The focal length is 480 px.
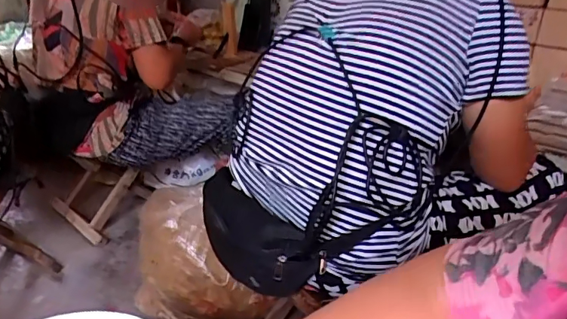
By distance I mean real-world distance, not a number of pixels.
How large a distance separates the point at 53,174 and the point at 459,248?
1449 millimetres

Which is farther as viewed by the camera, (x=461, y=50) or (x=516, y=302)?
(x=461, y=50)

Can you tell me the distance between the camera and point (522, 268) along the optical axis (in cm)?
27.2

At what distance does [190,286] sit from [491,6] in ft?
2.336

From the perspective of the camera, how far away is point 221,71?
1495 mm

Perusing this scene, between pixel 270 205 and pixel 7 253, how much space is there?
33.65 inches

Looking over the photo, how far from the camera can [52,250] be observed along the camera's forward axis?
4.004 ft

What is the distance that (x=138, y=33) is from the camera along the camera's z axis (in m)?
1.043

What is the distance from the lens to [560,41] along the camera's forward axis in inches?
58.51

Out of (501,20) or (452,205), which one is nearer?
(501,20)

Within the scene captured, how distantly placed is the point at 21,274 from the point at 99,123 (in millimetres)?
402

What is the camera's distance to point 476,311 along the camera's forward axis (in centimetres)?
29.1

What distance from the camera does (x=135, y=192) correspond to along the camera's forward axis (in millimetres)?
1388

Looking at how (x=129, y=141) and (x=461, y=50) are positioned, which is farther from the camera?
(x=129, y=141)

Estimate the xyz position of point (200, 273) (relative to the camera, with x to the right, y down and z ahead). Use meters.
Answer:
(-0.159, 0.217, 0.915)

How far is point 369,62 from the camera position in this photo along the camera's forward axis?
623 mm

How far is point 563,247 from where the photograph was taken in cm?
25.9

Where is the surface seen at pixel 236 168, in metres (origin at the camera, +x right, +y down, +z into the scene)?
(-0.077, 0.015, 0.783)

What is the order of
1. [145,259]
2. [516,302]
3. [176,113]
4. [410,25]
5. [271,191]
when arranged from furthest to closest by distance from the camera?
1. [176,113]
2. [145,259]
3. [271,191]
4. [410,25]
5. [516,302]

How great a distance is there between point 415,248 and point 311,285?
0.565 ft

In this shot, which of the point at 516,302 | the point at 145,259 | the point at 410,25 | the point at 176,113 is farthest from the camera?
the point at 176,113

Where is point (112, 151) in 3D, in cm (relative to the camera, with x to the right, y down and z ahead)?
(-41.1, -1.9, 115.6)

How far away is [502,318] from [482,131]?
525mm
